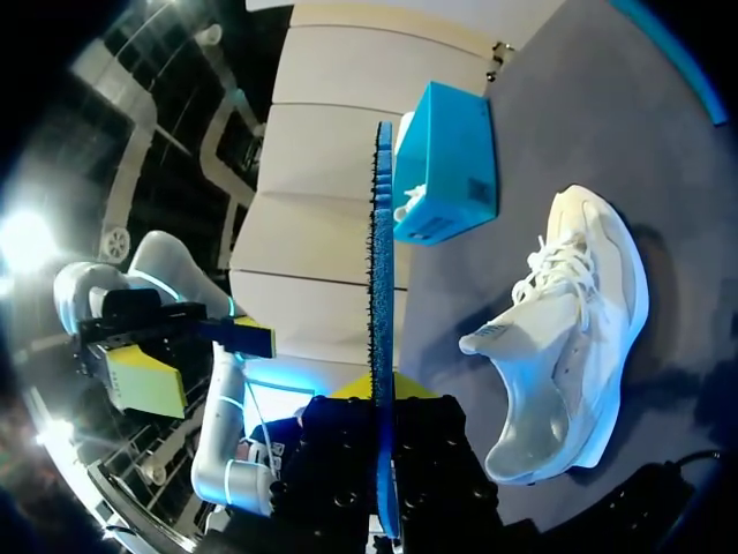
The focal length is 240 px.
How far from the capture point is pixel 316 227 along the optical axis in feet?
5.717

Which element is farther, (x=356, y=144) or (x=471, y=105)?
(x=356, y=144)

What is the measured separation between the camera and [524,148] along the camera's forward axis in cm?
30.6

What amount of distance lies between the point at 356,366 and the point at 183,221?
4.045 m

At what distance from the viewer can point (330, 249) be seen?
1706 millimetres

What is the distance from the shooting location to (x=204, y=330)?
15.4cm

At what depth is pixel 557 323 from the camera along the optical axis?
124 millimetres

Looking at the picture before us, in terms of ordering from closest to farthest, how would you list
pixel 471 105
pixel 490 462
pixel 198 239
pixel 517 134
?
pixel 490 462, pixel 517 134, pixel 471 105, pixel 198 239

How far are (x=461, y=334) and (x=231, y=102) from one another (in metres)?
5.512

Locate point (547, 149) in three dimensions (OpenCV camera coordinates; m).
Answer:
(0.235, -0.195, 0.253)

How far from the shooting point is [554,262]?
17.1cm

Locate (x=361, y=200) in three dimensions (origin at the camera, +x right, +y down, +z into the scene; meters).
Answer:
(-0.192, -0.687, 1.903)

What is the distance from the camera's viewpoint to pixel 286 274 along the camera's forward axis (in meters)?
1.601

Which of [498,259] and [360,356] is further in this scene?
[360,356]

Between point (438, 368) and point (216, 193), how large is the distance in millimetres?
5261

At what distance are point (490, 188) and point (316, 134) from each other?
5.920 feet

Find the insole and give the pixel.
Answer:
[382,289]

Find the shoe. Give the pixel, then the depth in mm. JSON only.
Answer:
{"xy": [565, 346], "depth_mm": 123}

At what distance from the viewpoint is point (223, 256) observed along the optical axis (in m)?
4.596
